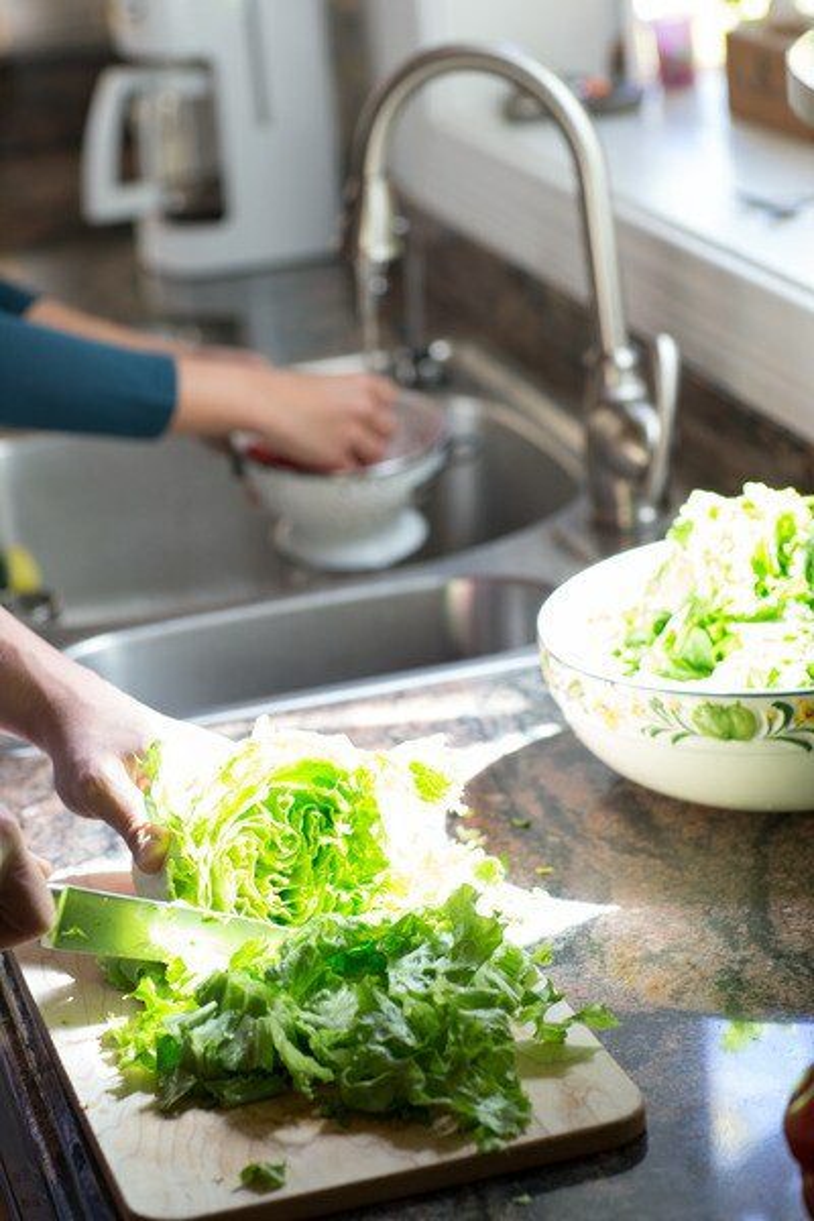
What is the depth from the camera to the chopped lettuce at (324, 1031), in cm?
147.4
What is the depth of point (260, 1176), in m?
1.404
